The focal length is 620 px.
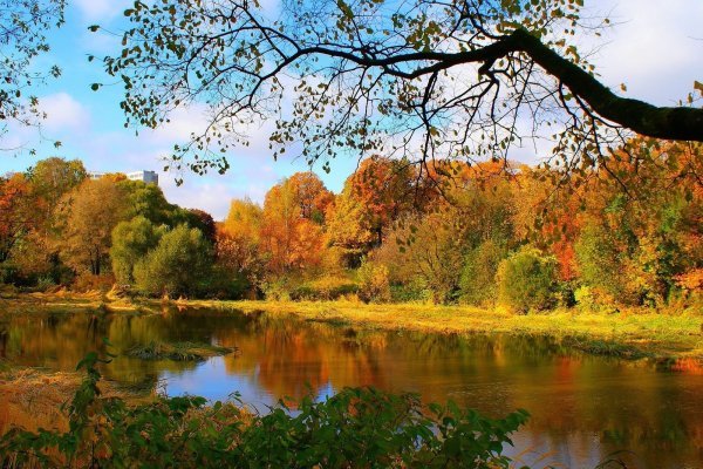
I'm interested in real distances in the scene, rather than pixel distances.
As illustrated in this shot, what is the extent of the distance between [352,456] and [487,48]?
290 centimetres

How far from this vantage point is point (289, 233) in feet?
132

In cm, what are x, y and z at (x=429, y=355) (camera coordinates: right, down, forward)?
(223, 347, 1761)

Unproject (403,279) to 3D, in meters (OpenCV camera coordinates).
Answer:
(2.84, 2.46, 33.59)

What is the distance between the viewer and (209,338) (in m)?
20.9

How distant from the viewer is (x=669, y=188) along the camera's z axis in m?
5.09

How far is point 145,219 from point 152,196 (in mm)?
6612

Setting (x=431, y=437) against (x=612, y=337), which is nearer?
(x=431, y=437)

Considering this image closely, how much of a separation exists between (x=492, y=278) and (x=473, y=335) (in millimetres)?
8159

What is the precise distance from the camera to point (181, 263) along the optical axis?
37938mm

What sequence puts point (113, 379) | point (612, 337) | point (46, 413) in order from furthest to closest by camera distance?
point (612, 337) > point (113, 379) > point (46, 413)

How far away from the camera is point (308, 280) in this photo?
38719mm

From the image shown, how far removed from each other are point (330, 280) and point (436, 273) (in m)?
8.13

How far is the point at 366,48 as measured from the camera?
16.3ft

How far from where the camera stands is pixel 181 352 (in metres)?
17.3

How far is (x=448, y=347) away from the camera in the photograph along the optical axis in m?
19.2

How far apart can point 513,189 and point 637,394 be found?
19400mm

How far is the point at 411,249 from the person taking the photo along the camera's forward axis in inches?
1260

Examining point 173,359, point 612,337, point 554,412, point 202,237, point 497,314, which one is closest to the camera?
point 554,412

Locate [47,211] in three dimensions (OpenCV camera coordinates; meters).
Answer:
(-7.92, -0.59, 16.05)

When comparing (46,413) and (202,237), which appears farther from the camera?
(202,237)

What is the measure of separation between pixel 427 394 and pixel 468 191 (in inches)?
809
